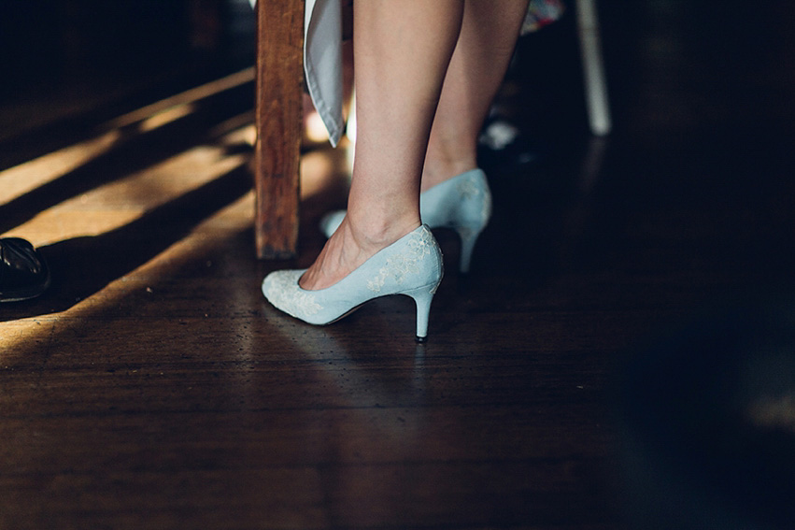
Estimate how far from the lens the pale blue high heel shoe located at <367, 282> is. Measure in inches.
~47.1 inches.
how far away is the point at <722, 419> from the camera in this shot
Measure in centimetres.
~112.6 centimetres.
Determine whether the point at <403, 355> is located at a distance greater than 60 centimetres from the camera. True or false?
True.
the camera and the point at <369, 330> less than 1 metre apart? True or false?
False.
